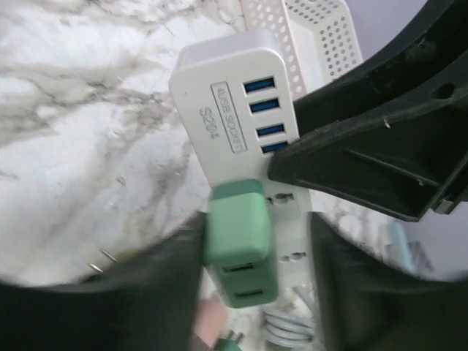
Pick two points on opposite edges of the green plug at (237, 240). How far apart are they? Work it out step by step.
Physical size ≈ 5.7 cm
Opposite edges: (231, 181), (245, 306)
Apparent size = √((245 − 231)² + (306 − 181)²) = 126 px
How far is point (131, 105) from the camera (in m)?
0.310
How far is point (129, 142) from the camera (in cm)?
29.8
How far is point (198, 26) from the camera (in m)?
0.409
